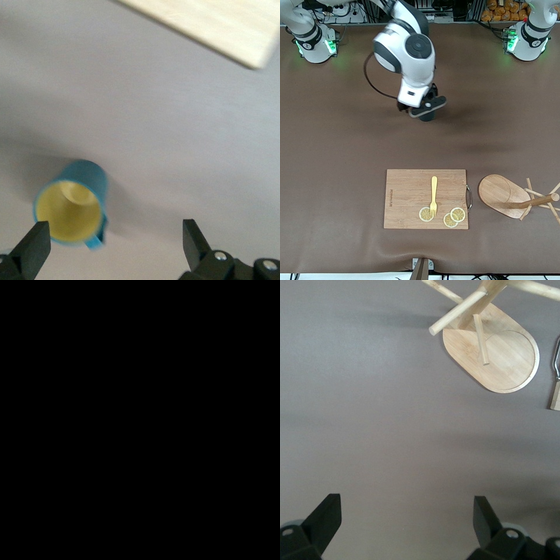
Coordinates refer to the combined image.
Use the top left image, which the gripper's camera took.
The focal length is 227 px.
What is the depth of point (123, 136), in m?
0.339
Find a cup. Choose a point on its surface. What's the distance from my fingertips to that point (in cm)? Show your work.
Where the fingertips would meet: at (117, 222), depth ≈ 16.4 cm
Cup: at (70, 210), depth ≈ 32.6 cm
Forward = object depth − fingertip depth = 32.6 − 16.4 = 16.2 cm
Right of the fingertips ≈ -8.0 cm
Down from the fingertips ≈ 4.2 cm
Distance = √(forward² + right² + down²) = √(16.2² + (-8.0)² + 4.2²) = 18.5 cm
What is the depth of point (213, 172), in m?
0.354
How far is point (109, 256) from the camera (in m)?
0.380
